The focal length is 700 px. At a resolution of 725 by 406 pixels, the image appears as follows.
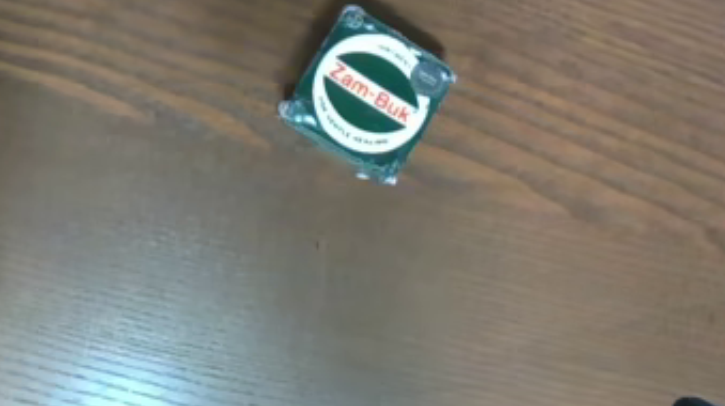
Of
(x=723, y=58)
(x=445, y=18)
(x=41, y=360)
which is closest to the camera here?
(x=41, y=360)

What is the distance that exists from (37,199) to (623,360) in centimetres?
31.3

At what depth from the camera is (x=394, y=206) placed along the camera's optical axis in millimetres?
355

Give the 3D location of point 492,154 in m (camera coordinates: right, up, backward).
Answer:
(0.067, 0.025, -0.365)

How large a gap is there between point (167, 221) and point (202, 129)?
4.8 cm

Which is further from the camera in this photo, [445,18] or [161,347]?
[445,18]

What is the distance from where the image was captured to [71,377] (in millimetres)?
326

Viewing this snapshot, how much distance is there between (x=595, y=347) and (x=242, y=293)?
0.623ft

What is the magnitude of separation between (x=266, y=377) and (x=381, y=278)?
2.98 inches

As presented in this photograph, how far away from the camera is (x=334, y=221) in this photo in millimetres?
350

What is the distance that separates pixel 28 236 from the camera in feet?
1.051

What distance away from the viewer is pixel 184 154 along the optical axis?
0.334m

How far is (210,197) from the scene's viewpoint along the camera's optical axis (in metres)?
0.337

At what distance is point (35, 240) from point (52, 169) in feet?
0.113

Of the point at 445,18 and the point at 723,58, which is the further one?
the point at 723,58

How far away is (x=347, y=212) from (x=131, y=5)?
0.480 ft

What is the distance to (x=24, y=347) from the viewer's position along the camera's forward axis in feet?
1.053

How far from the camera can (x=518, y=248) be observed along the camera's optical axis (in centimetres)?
36.9

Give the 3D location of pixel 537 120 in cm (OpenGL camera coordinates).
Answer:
(9.1, 4.3, -37.0)

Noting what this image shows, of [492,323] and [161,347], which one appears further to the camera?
[492,323]

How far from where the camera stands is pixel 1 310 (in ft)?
1.045

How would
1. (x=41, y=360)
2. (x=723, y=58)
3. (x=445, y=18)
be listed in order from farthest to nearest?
(x=723, y=58) > (x=445, y=18) > (x=41, y=360)

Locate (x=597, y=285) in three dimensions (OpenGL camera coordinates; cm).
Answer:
(12.4, -4.4, -37.8)
